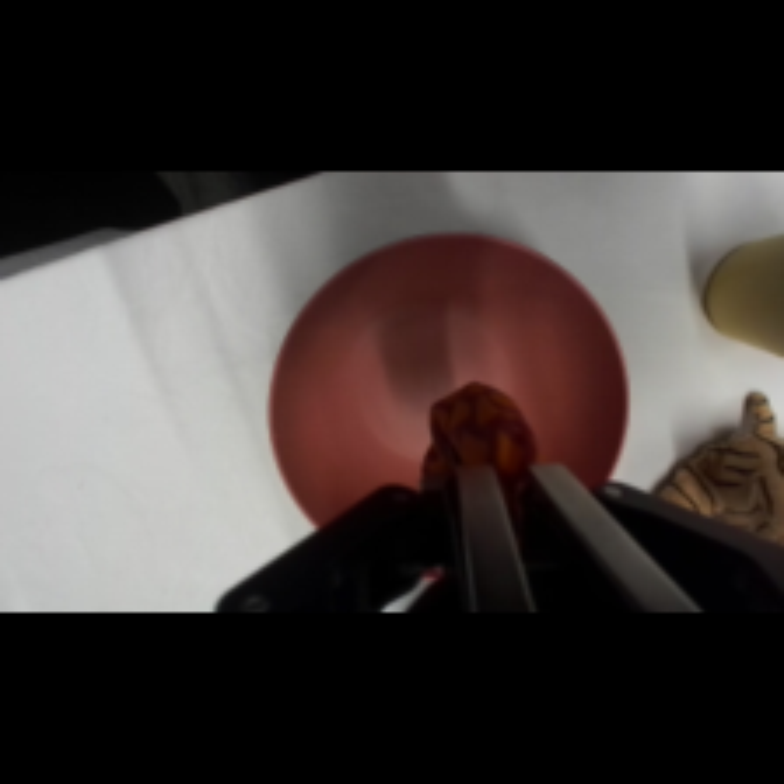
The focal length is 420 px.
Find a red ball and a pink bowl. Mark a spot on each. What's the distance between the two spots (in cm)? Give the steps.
Red ball: pixel (477, 428), depth: about 13.8 cm
Pink bowl: pixel (376, 393), depth: about 26.2 cm
Gap across the image: about 4.0 cm
Depth gap = 26.2 - 13.8 = 12.4 cm
Distance = sqrt(gap across the image^2 + depth gap^2) = sqrt(4.0^2 + 12.4^2) = 13.0 cm
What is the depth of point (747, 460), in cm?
24.0
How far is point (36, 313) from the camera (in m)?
0.25
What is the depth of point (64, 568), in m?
0.29
